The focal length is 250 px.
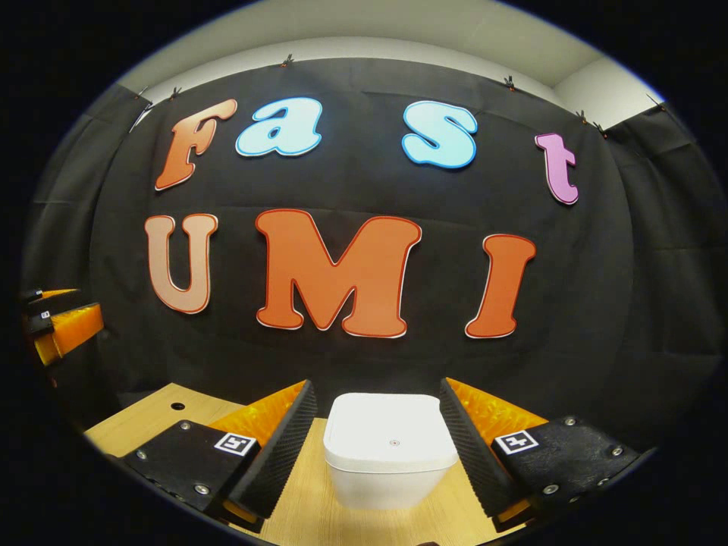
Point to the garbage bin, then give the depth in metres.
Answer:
[387,455], 0.245 metres

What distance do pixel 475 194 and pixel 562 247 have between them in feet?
1.101

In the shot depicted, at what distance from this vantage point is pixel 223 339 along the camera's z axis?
0.586 metres

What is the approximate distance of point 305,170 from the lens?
0.516 metres

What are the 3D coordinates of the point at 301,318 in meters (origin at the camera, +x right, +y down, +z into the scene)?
(-0.147, 0.121, 0.555)

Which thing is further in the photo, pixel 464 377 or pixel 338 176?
pixel 464 377

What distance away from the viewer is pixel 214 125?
50.0 centimetres

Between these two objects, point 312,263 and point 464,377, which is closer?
point 312,263

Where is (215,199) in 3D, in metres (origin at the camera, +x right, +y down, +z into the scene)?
(-0.381, -0.216, 0.521)

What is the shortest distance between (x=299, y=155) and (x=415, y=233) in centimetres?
34.7

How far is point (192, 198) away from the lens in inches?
20.48

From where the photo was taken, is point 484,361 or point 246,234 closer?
point 246,234

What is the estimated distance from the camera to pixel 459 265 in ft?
1.784

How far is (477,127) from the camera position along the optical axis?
1.676 ft

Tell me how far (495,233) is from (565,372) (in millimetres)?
566

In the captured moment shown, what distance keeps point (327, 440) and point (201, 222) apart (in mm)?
614

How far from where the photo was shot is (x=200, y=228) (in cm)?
52.6

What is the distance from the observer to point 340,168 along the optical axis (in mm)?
516
